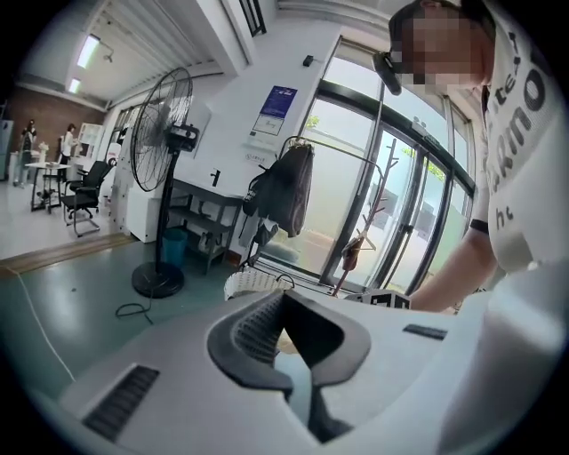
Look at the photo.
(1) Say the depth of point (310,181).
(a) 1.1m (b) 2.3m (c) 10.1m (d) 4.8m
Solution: (a) 1.1m
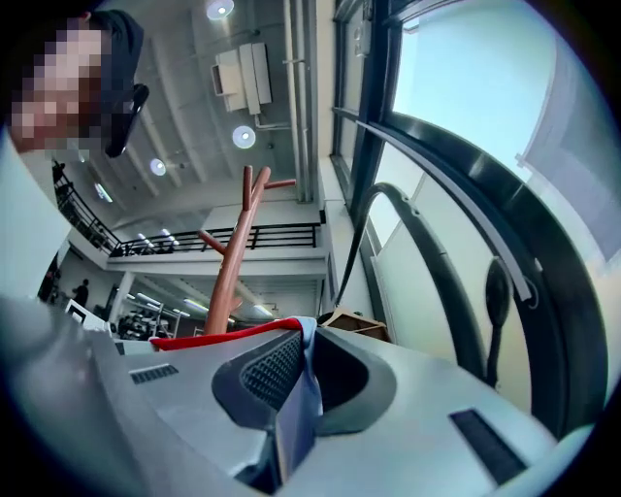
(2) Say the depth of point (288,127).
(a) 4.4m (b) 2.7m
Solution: (b) 2.7m
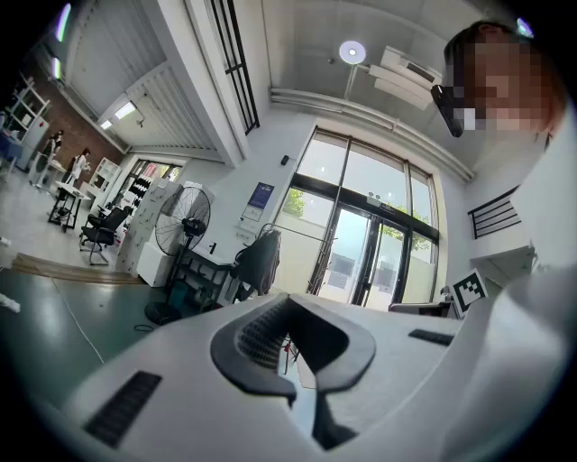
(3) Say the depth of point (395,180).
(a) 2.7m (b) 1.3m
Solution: (a) 2.7m
